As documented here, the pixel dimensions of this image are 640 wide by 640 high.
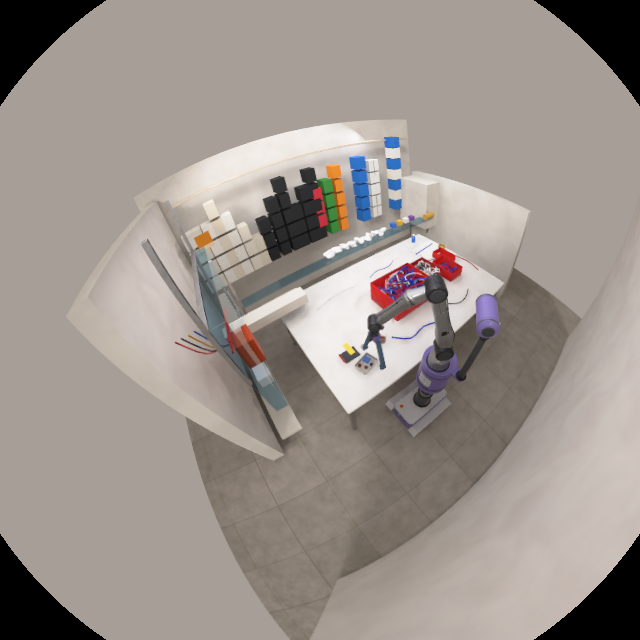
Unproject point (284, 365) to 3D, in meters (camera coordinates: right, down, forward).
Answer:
(-0.485, 0.621, 3.102)

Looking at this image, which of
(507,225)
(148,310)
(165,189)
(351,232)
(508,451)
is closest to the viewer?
(148,310)

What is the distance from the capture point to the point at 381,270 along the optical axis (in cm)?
285.6

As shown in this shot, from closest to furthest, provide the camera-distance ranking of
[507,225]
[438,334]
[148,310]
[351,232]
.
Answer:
1. [148,310]
2. [438,334]
3. [507,225]
4. [351,232]

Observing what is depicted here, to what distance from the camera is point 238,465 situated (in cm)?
223.3

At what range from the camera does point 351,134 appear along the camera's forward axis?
2809 mm

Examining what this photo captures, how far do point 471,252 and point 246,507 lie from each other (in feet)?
15.91

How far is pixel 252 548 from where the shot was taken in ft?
5.00

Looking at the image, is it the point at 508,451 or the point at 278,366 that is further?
the point at 278,366

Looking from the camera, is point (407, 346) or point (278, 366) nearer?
point (407, 346)

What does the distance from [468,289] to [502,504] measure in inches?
89.14

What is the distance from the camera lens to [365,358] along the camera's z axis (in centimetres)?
200.8

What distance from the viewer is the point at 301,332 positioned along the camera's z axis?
2406 millimetres

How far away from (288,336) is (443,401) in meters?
2.31

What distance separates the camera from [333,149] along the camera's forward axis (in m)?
2.87

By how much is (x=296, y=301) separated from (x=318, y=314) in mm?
290

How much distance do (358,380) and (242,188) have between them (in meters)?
2.76

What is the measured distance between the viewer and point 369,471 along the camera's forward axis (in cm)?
199.8

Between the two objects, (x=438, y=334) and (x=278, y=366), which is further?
(x=278, y=366)

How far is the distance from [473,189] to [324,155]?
2310 mm

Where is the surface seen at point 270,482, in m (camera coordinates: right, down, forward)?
(-0.541, 1.776, 2.064)

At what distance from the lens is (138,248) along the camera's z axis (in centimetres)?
118.8

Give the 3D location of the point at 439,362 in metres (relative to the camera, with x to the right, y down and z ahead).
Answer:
(0.851, 0.303, 1.484)
